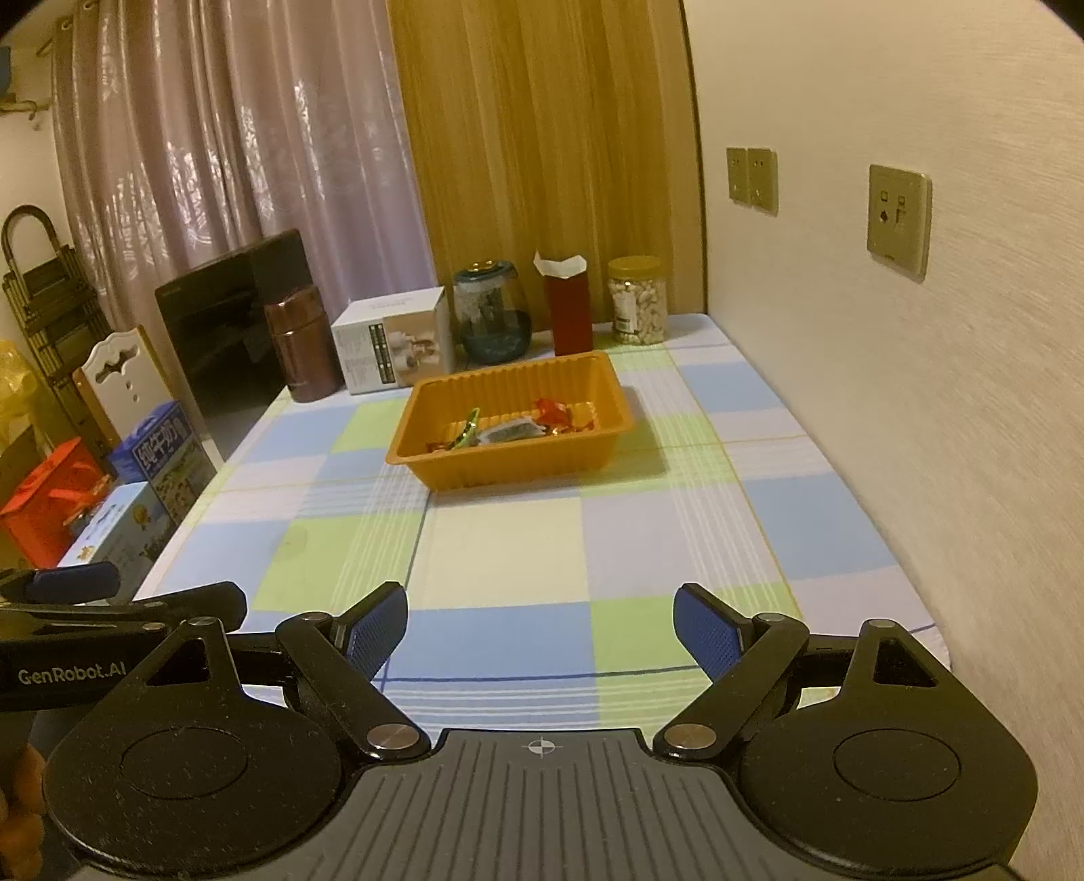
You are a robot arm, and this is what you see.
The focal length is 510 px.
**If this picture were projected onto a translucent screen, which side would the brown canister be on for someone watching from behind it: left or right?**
right

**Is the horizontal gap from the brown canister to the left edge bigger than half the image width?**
no

